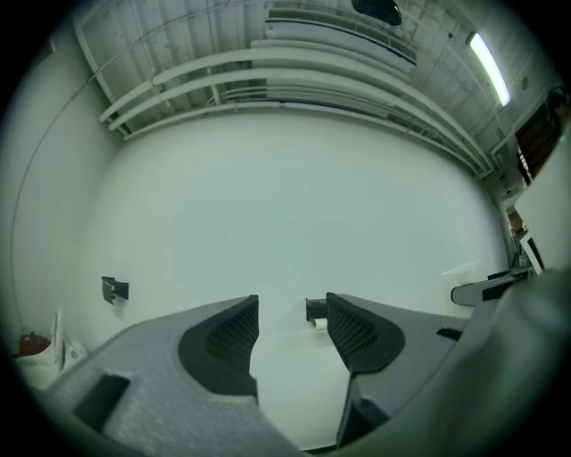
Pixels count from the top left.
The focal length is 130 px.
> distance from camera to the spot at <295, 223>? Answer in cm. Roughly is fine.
Approximately 62 cm.
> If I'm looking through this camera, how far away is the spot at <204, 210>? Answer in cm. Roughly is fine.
Approximately 63 cm.
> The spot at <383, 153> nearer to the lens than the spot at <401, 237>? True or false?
False.
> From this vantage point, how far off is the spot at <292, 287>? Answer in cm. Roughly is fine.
Approximately 53 cm.
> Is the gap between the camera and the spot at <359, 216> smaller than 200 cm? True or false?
True.
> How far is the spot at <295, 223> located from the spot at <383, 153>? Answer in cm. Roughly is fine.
Approximately 99 cm.
